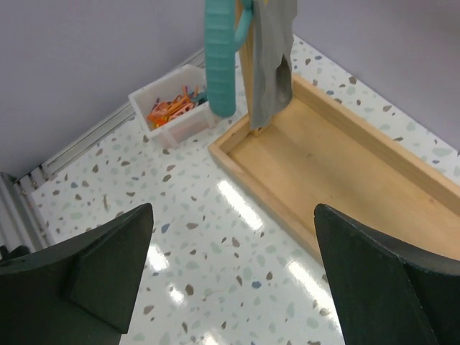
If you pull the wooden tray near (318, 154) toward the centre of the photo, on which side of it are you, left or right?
left

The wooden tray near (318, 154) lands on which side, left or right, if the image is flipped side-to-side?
left

